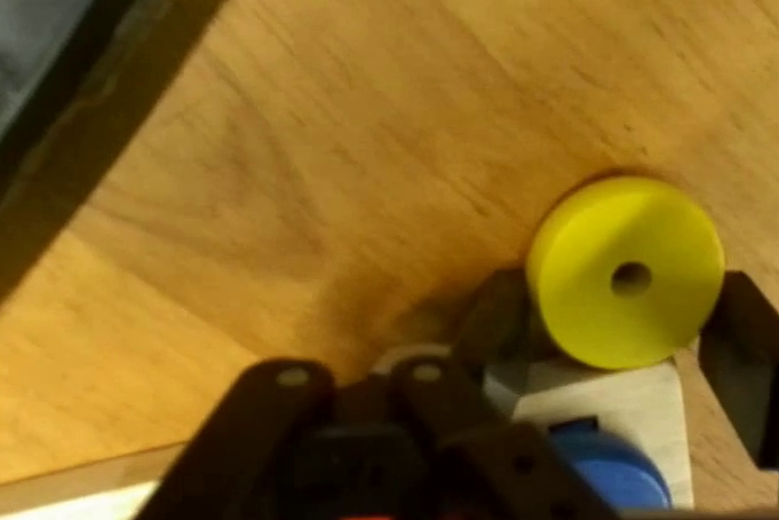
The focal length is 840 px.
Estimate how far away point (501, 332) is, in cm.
13.8
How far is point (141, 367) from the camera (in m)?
0.165
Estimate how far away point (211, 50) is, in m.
0.147
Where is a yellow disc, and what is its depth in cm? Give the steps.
Pixel: (624, 265)
Opposite edges: (537, 307), (717, 235)
Apparent size = √((717 − 537)² + (307 − 235)²) = 194 px
Real size ≈ 3.6 cm
Distance = focal length × real size ÷ apparent size = 840 × 3.6 ÷ 194 = 15.6 cm
